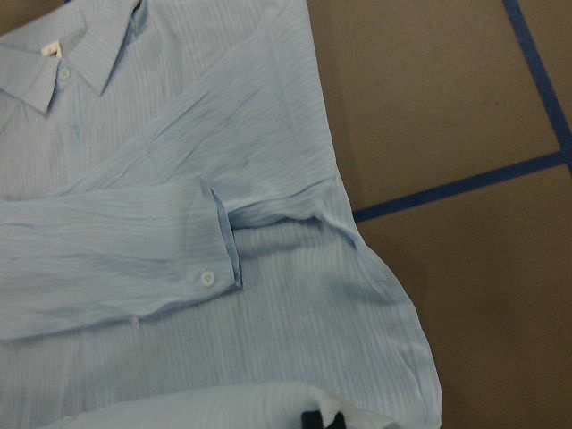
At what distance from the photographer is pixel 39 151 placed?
43.1 cm

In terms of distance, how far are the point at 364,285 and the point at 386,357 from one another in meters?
0.05

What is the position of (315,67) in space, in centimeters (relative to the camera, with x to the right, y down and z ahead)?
(2.4, -12.0, 34.2)

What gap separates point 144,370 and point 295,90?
0.27m

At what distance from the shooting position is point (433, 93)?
0.32 metres

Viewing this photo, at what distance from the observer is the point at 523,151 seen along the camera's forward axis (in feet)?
0.97

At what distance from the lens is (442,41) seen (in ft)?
1.07

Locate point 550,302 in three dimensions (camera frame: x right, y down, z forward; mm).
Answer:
(178, 60, 277)

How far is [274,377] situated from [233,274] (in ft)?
0.28

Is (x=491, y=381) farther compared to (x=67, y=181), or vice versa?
(x=67, y=181)

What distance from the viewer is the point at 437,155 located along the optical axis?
31.4cm

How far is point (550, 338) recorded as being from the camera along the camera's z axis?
274 mm

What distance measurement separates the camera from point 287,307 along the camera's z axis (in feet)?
1.07

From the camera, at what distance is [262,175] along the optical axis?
34.6 cm

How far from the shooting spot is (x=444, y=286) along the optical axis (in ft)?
0.98

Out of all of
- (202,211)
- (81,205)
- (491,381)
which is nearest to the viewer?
(491,381)

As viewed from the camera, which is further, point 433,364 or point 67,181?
point 67,181

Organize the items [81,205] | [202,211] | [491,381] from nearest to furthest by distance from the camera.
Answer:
[491,381] < [202,211] < [81,205]

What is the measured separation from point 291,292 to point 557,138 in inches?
8.79

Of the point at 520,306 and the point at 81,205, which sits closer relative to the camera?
the point at 520,306

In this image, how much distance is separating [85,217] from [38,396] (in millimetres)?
171

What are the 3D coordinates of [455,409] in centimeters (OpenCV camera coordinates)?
(11.6, 13.5, 28.4)

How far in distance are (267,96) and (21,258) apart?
0.28 m
